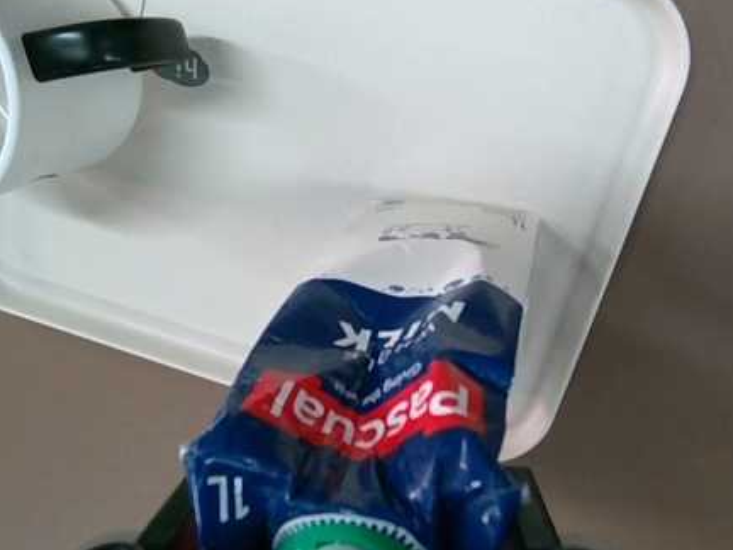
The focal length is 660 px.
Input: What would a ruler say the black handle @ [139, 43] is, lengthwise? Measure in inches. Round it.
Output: 2
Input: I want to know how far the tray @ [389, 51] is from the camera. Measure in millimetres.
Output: 269
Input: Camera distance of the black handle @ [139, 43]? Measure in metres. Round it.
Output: 0.23
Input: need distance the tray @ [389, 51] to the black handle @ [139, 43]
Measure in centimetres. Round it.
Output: 10
